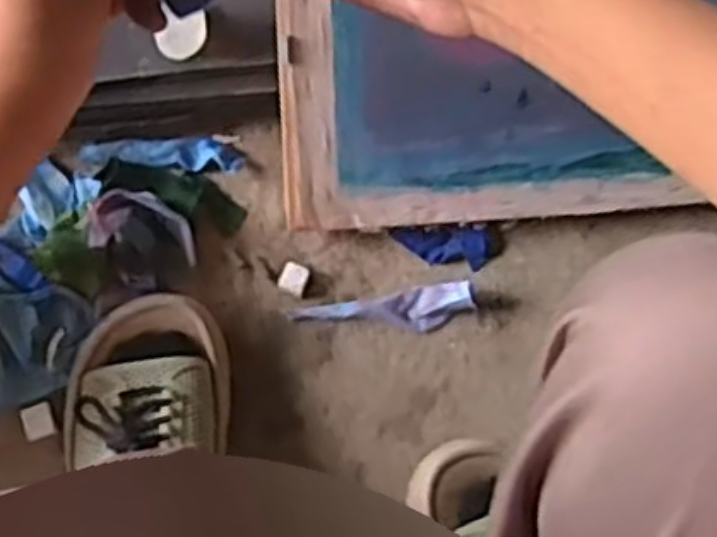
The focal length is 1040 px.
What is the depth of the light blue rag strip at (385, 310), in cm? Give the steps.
Edge pixels: (291, 319), (476, 286)
Actual span ≈ 12.8 cm
Span in pixels = √((476 − 291)² + (319 − 286)²) = 188 px
Depth = focal length × actual span ÷ span in pixels = 1040 × 12.8 ÷ 188 = 70.8 cm
